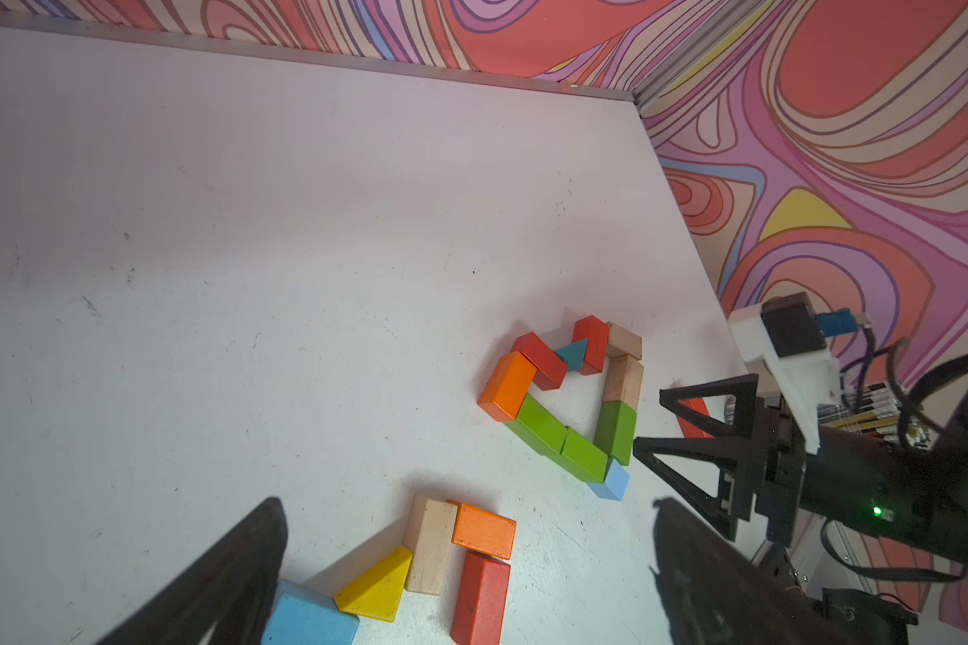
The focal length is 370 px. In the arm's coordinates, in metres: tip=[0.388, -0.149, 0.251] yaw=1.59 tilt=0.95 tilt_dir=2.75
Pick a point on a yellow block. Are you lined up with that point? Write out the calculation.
Yellow block: pixel (372, 595)
Where the gripper would land, going straight down: (316, 480)
Offset right in the picture ≈ 0.044 m
Offset up in the picture ≈ -0.070 m
Picture right, in the arm's axes = (cos(yaw), sin(yaw)) = (cos(1.59), sin(1.59)) = (-0.019, 1.000)
Picture up, in the arm's axes = (-sin(yaw), cos(yaw)) = (-1.000, -0.019)
Move = offset right × picture right + offset up × picture up = 0.044 × (-0.019, 1.000) + (-0.070) × (-1.000, -0.019) = (0.069, 0.045) m
New position = tip + move = (0.388, -0.149) + (0.069, 0.045) = (0.457, -0.104) m
Distance to move = √(0.069² + 0.045²) = 0.082 m
Lined up (within 0.02 m)? 0.082 ≥ 0.02, so no
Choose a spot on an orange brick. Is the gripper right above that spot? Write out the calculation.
Orange brick: pixel (486, 531)
Where the gripper would land, going straight down: (316, 480)
Offset right in the picture ≈ 0.137 m
Offset up in the picture ≈ -0.039 m
Picture right, in the arm's axes = (cos(yaw), sin(yaw)) = (cos(1.59), sin(1.59)) = (-0.019, 1.000)
Picture up, in the arm's axes = (-sin(yaw), cos(yaw)) = (-1.000, -0.019)
Move = offset right × picture right + offset up × picture up = 0.137 × (-0.019, 1.000) + (-0.039) × (-1.000, -0.019) = (0.036, 0.138) m
New position = tip + move = (0.388, -0.149) + (0.036, 0.138) = (0.424, -0.011) m
Distance to move = √(0.036² + 0.138²) = 0.143 m
Lined up (within 0.02 m)? 0.143 ≥ 0.02, so no
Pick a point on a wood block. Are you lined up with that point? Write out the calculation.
Wood block: pixel (431, 522)
Where the gripper would land, going straight down: (316, 480)
Offset right in the picture ≈ 0.086 m
Offset up in the picture ≈ -0.030 m
Picture right, in the arm's axes = (cos(yaw), sin(yaw)) = (cos(1.59), sin(1.59)) = (-0.019, 1.000)
Picture up, in the arm's axes = (-sin(yaw), cos(yaw)) = (-1.000, -0.019)
Move = offset right × picture right + offset up × picture up = 0.086 × (-0.019, 1.000) + (-0.030) × (-1.000, -0.019) = (0.028, 0.087) m
New position = tip + move = (0.388, -0.149) + (0.028, 0.087) = (0.416, -0.062) m
Distance to move = √(0.028² + 0.087²) = 0.091 m
Lined up (within 0.02 m)? 0.091 ≥ 0.02, so no
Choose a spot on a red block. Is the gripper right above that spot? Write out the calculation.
Red block: pixel (486, 572)
Where the gripper would land, going straight down: (316, 480)
Offset right in the picture ≈ 0.138 m
Offset up in the picture ≈ -0.067 m
Picture right, in the arm's axes = (cos(yaw), sin(yaw)) = (cos(1.59), sin(1.59)) = (-0.019, 1.000)
Picture up, in the arm's axes = (-sin(yaw), cos(yaw)) = (-1.000, -0.019)
Move = offset right × picture right + offset up × picture up = 0.138 × (-0.019, 1.000) + (-0.067) × (-1.000, -0.019) = (0.064, 0.139) m
New position = tip + move = (0.388, -0.149) + (0.064, 0.139) = (0.452, -0.010) m
Distance to move = √(0.064² + 0.139²) = 0.153 m
Lined up (within 0.02 m)? 0.153 ≥ 0.02, so no
